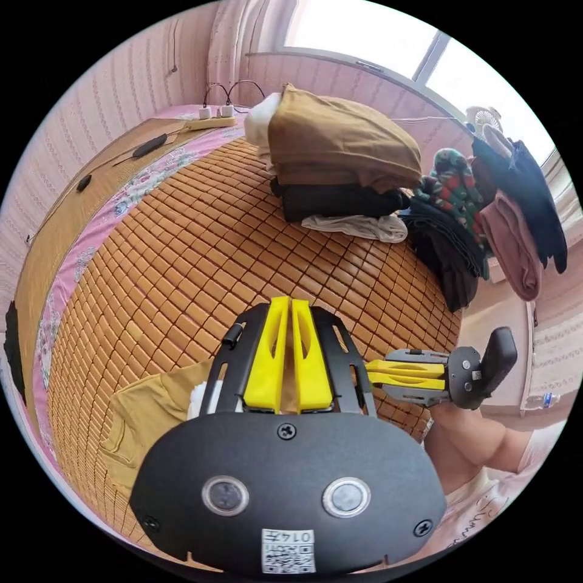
What's the range from the camera to pixel [236, 149]?
41.3 centimeters.

What's the range from the camera to pixel [427, 280]?
35.9 centimeters.

What's the range from the camera to pixel [394, 235]?
35.5 centimeters.

What's the range from the camera to pixel [243, 286]?
28.9 centimeters.

What's the range from the camera to pixel [299, 289]?
30.2 centimeters.

What's the range from the camera to pixel [308, 213]?
32.1 centimeters.

distance from camera to pixel [426, 217]?
31.0 centimeters.

How far does pixel [426, 217] sit from pixel [299, 289]?
35.7 centimeters.

